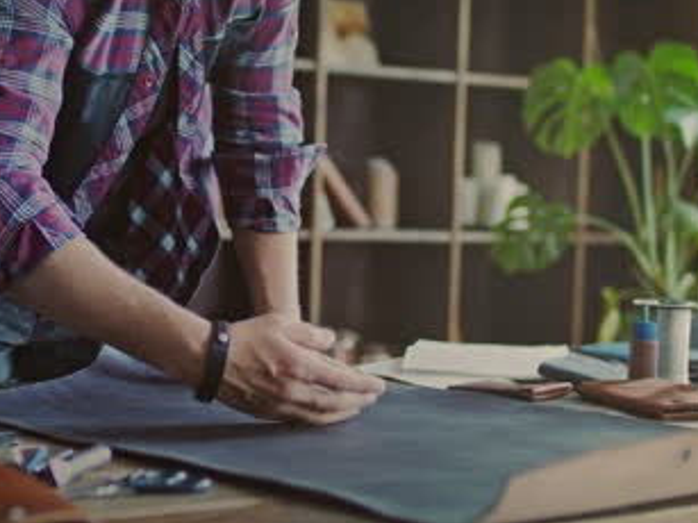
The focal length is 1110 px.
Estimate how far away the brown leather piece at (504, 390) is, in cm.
123.9
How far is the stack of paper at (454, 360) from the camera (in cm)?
153.2
